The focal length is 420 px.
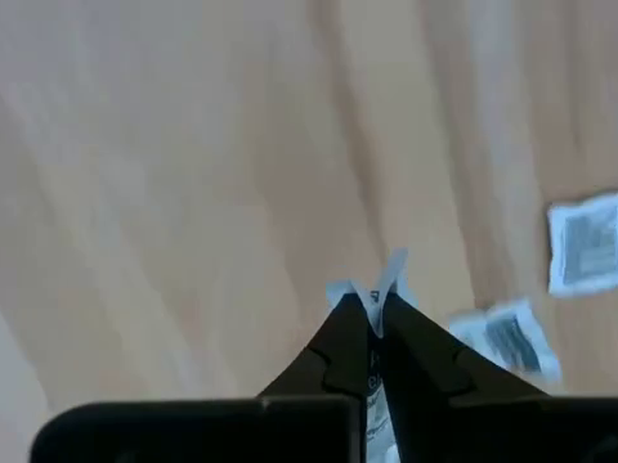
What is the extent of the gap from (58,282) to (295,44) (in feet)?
0.525

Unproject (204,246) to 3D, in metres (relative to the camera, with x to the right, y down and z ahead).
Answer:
(-0.051, 0.007, 0.208)

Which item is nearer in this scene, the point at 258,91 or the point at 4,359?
the point at 258,91

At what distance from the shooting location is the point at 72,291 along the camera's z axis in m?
0.209

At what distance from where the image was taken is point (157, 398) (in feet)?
0.749

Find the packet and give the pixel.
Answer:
(393, 265)

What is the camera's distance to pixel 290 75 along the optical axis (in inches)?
7.46

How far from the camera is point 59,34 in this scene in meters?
0.179

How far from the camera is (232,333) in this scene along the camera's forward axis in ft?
0.727

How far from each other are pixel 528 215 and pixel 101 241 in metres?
0.217

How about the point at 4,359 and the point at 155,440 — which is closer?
the point at 155,440

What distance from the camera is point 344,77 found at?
0.191 metres

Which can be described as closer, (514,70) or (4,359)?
(514,70)

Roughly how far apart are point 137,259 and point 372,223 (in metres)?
0.118

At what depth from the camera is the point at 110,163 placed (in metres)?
0.194

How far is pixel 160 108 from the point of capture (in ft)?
0.622

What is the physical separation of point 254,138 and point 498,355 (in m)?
0.177

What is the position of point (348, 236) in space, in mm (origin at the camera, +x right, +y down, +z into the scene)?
(20, 2, 212)
